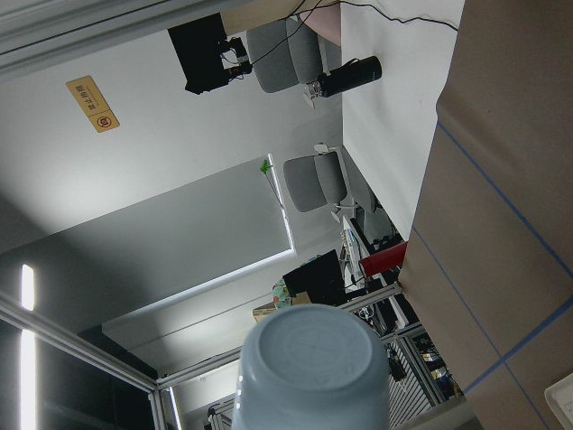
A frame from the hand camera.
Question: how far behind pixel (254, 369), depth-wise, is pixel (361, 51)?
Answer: 116.2 cm

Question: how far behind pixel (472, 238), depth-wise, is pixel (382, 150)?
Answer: 58.5 cm

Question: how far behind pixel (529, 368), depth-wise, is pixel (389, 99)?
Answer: 40.9 cm

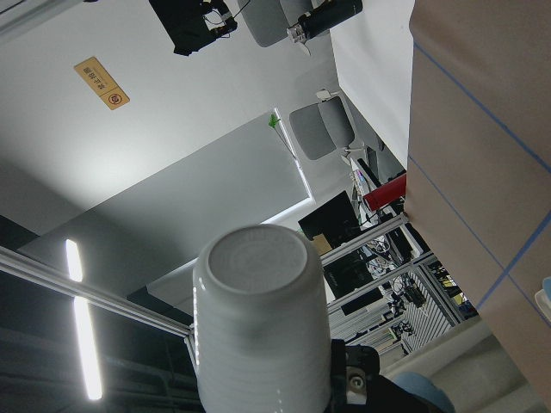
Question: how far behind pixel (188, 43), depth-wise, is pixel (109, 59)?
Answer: 134.4 cm

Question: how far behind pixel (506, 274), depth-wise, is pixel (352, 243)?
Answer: 51.5 cm

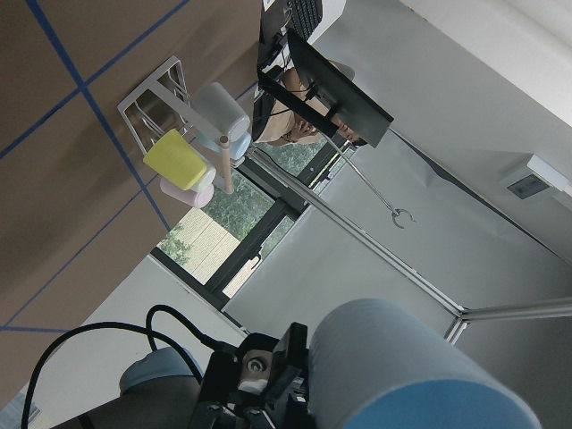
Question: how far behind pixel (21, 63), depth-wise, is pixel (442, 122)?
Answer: 214.0 cm

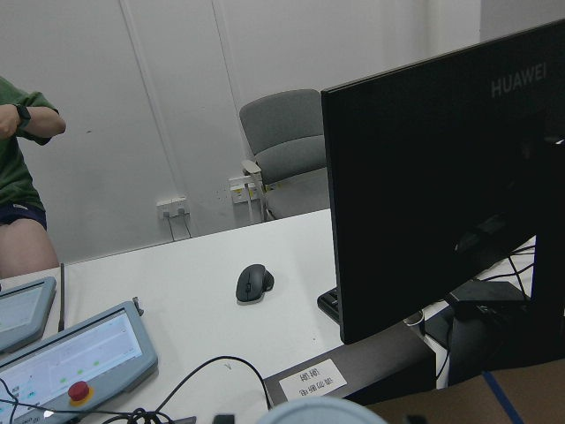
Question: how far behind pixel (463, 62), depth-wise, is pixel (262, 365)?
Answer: 25.9 cm

